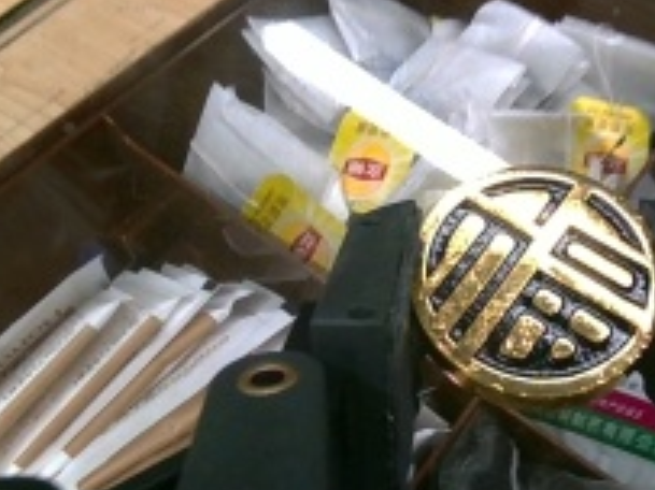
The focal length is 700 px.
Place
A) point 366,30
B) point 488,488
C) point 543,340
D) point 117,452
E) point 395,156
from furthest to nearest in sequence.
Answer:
point 366,30
point 395,156
point 117,452
point 488,488
point 543,340

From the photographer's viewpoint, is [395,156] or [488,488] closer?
[488,488]

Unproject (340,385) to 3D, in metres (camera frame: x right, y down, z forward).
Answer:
(0.002, 0.014, 0.071)

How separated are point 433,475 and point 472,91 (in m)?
0.10

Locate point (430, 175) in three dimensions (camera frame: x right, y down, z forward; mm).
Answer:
(26, -17, 175)

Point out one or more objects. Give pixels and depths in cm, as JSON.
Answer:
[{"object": "round gold-and-black knob", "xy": [537, 288], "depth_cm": 8.2}]

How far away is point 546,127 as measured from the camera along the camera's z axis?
0.18 m

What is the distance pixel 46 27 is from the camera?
312 millimetres

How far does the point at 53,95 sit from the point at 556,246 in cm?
25.1

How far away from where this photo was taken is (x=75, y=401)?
0.18 metres

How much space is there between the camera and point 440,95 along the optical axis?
19.4 cm

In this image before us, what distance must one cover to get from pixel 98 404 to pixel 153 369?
0.01 meters

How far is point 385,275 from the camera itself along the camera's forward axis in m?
0.08

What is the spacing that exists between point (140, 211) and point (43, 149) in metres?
0.03

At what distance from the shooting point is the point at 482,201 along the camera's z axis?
0.09 m

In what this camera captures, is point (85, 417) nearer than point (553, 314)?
No

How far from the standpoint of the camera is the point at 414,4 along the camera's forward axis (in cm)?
24.1

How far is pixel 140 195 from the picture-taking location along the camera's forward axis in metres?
0.21
